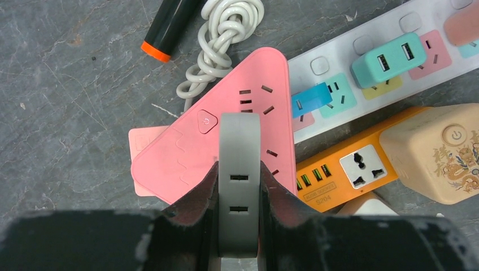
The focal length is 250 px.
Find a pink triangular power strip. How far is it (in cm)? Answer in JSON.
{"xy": [252, 90], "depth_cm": 15.8}
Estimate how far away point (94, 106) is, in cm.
31.8
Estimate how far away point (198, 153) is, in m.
0.167
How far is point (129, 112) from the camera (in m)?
0.309
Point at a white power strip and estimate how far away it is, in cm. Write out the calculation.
Location: (318, 67)
Edges: (363, 24), (396, 101)
Size in the image = sqrt((396 - 363)**2 + (101 - 24)**2) = 84 px
True size ~ 7.6 cm
Distance = focal length * true size / size in the image = 250 * 7.6 / 84 = 22.6 cm
